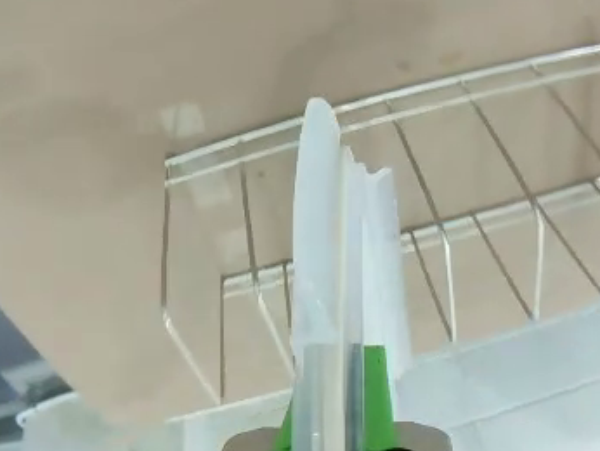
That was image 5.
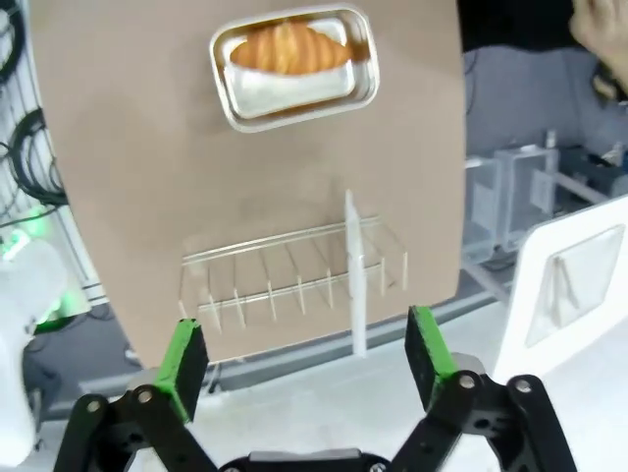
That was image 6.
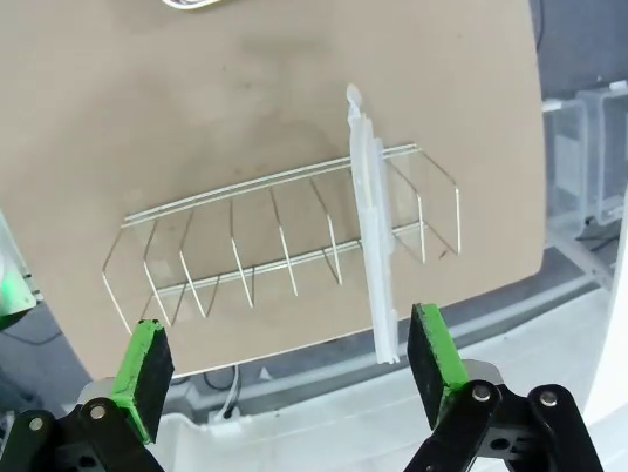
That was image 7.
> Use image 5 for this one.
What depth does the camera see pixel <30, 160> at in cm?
Roughly 31.0 cm
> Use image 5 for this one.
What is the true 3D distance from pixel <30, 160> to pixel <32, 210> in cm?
Roughly 3.3 cm
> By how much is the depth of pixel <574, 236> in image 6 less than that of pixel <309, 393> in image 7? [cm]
96.1 cm
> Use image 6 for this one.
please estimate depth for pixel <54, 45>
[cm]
Roughly 33.0 cm
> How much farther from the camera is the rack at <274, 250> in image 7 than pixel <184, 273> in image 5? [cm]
7.5 cm
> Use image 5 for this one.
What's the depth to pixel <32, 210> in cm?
Roughly 32.9 cm
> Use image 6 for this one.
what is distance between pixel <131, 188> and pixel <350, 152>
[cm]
Roughly 30.9 cm
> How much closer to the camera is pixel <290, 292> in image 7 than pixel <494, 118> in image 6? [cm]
104.4 cm
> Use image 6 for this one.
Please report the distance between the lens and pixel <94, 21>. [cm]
Roughly 33.5 cm
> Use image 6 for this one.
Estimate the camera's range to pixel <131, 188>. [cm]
Roughly 43.6 cm
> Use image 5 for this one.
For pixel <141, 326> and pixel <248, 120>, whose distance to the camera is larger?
Pixel <141, 326>
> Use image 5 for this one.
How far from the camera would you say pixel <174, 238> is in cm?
Roughly 35.0 cm
